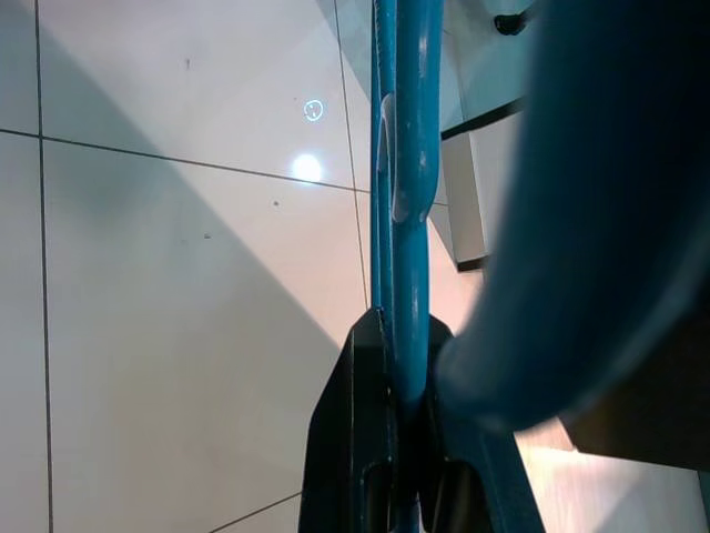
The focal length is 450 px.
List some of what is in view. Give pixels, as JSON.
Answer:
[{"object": "blue hanger", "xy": [398, 166]}]

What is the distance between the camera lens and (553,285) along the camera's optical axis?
2.67 inches

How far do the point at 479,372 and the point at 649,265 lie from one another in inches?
1.12

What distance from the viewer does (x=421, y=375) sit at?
0.241ft

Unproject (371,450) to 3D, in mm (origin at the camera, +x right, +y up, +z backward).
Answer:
(1, -27, -64)

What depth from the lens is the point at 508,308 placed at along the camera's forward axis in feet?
0.234

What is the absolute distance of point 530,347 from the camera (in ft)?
0.231

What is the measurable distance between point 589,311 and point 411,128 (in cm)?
3.7

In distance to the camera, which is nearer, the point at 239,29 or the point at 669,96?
the point at 669,96

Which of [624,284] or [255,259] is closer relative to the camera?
[624,284]

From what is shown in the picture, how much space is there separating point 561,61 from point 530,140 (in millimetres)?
10

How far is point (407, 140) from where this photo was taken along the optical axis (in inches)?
2.56

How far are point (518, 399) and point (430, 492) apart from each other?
19 millimetres

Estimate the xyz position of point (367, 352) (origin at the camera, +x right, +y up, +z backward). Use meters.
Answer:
(0.000, -0.017, -0.077)

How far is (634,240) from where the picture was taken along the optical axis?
63 mm

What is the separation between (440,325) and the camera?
0.271 ft

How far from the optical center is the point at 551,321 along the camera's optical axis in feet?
0.227
